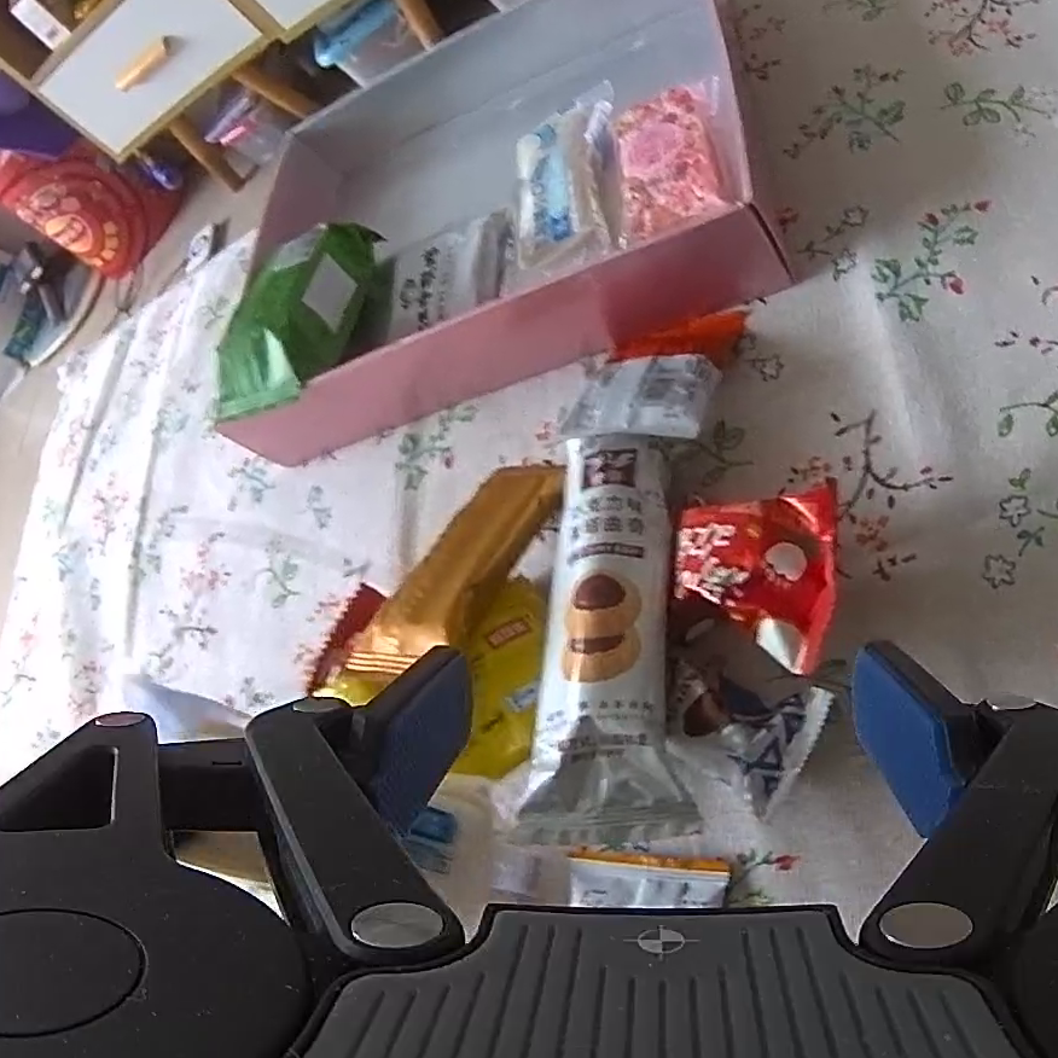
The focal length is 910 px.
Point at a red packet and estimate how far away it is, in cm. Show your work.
Position in the image: (759, 562)
Opposite edges: (674, 577), (836, 577)
Apparent size = 836 - 674 = 162 px
True size ≈ 4.1 cm
Depth = focal length * true size / apparent size = 910 * 4.1 / 162 = 23.0 cm
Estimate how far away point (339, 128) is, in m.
0.431
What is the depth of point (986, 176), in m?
0.278
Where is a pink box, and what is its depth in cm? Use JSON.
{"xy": [410, 158], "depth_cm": 43.5}
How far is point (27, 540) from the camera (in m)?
0.488
